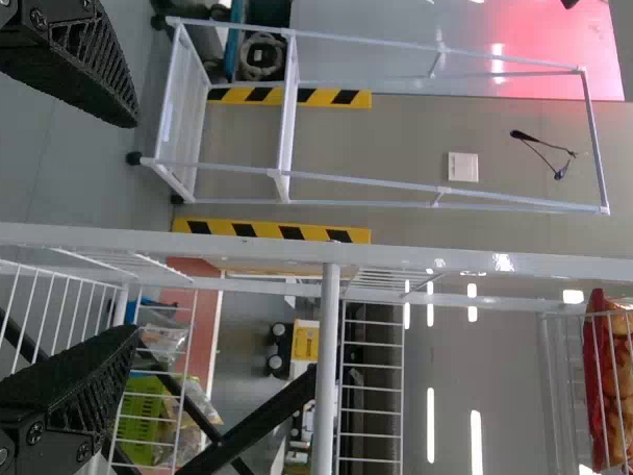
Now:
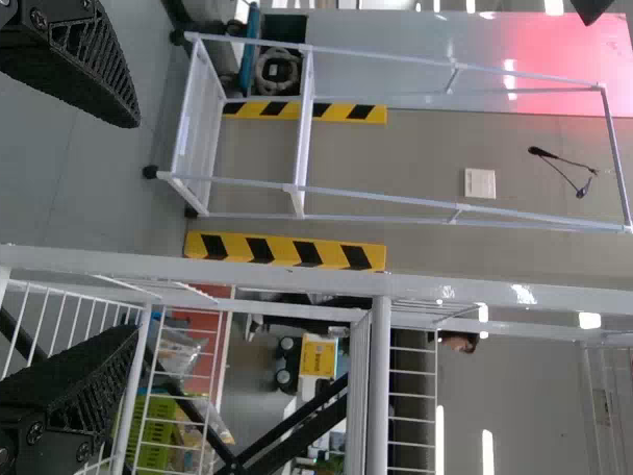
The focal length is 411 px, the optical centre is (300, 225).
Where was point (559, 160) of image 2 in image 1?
[540, 144]
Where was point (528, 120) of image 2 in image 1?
[510, 104]
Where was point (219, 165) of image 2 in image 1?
[204, 151]
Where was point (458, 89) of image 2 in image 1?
[441, 72]
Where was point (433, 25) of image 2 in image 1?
[421, 9]
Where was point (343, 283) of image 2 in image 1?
[294, 252]
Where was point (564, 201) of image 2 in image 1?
[544, 184]
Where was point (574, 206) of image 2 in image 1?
[553, 189]
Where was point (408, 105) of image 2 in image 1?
[392, 90]
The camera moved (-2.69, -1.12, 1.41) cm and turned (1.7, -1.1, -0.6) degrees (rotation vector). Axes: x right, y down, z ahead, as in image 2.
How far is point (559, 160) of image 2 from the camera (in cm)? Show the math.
Same point in image 1: (540, 144)
Lens distortion: small
Without the rotation = (540, 144) rotated by (-1.7, 1.1, 0.6) degrees = (550, 158)
Disparity in x = 550 - 559 = -9 px, too small to triangulate
Depth ≈ 162.4 cm
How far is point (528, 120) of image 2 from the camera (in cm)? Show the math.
Same point in image 1: (510, 104)
Lens distortion: small
Without the rotation = (510, 104) rotated by (-1.7, 1.1, 0.6) degrees = (519, 118)
Disparity in x = 519 - 528 = -9 px, too small to triangulate
Depth ≈ 169.4 cm
